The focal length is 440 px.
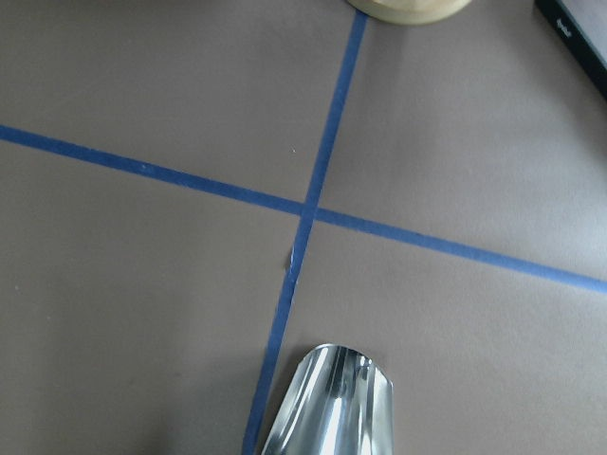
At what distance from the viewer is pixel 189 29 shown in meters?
0.317

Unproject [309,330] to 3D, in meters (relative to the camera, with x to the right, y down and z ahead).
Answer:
(0.004, 0.078, 0.328)

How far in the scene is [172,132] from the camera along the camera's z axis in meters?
0.316

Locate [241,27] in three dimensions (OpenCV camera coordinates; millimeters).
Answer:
(-46, -146, 322)

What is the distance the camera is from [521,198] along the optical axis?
35.0 cm

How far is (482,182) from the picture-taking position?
1.134 feet

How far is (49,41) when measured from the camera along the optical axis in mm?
305

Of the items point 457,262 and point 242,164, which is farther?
point 457,262

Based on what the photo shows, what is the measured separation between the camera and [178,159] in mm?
316

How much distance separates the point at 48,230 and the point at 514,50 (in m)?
0.377

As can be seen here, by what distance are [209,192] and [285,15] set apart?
0.144m

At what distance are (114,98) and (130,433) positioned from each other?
23.9 cm

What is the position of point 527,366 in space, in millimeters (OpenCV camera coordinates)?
(179, 112, 351)

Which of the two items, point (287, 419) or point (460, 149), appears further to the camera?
point (460, 149)

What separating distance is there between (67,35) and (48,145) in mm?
79

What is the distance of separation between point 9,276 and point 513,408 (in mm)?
389

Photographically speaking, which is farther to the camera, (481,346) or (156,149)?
(481,346)

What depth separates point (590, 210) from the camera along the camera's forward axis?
358 mm

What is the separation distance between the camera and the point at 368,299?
334 mm

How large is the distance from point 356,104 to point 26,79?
23.4 centimetres

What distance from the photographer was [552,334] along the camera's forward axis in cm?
35.3
